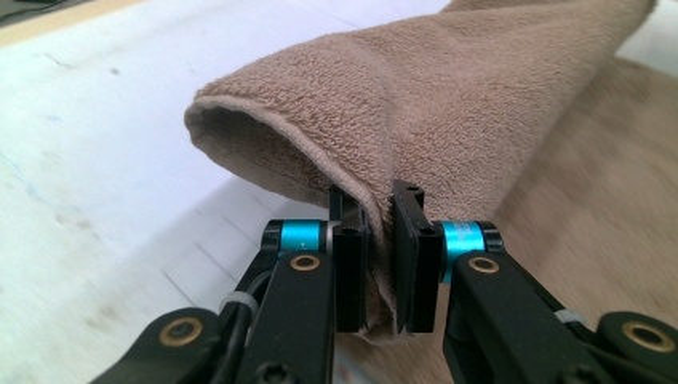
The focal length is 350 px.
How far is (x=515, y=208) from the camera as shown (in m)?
0.201

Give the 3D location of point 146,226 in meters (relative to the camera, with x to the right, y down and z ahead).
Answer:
(-0.101, 0.018, 0.181)

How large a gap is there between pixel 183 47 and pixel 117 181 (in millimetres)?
150

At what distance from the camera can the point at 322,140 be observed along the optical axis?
105mm

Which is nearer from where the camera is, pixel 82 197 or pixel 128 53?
pixel 82 197

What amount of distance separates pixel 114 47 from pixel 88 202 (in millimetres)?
169

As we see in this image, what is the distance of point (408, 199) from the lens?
0.312ft

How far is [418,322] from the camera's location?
0.082 meters

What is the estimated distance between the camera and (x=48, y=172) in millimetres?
200

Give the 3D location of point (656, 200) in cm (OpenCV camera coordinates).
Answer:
(19.3, 0.5, 21.0)

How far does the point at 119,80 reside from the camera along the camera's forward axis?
259mm

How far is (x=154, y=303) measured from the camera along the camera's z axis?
0.512ft

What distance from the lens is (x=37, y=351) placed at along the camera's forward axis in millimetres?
141

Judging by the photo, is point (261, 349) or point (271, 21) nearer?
point (261, 349)

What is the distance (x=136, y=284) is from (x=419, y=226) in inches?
5.64

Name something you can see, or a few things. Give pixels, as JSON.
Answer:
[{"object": "towel", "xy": [446, 96]}]

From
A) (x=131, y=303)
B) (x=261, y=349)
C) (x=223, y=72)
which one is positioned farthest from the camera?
(x=223, y=72)

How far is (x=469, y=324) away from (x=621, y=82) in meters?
0.326
